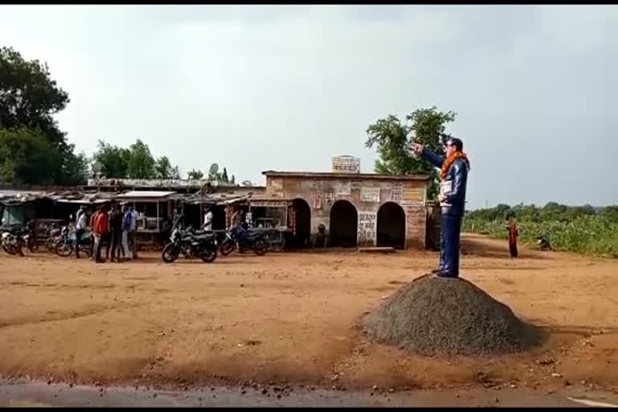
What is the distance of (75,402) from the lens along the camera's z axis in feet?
21.5

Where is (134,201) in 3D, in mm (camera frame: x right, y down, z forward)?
(-6802, -173, 26234)

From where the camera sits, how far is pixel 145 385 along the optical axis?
7160 mm

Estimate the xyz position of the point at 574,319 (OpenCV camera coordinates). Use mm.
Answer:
(4169, 1785, 10531)

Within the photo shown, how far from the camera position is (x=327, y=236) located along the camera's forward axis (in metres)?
28.2

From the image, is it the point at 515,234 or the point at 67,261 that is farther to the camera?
the point at 515,234

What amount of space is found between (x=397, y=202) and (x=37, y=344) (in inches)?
810

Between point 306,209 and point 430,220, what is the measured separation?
18.0 feet

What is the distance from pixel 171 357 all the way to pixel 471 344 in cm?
371

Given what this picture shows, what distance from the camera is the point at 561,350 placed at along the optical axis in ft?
28.5

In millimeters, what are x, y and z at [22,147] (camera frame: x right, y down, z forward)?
(-16919, -3441, 39625)

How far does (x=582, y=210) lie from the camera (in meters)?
64.2

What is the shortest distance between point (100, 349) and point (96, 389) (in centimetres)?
127

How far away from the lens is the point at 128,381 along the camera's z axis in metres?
7.27

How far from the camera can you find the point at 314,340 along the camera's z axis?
8656mm

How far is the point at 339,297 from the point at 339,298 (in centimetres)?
12

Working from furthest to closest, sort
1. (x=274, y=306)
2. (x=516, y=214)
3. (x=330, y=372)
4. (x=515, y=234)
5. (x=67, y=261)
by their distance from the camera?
(x=516, y=214)
(x=515, y=234)
(x=67, y=261)
(x=274, y=306)
(x=330, y=372)

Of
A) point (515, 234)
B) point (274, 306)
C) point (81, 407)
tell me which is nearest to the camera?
point (81, 407)

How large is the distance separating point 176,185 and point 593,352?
25202 mm

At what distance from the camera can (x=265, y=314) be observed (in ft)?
34.1

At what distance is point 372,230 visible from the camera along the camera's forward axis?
90.9 feet

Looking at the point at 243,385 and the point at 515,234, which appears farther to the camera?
the point at 515,234

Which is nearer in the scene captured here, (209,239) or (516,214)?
(209,239)
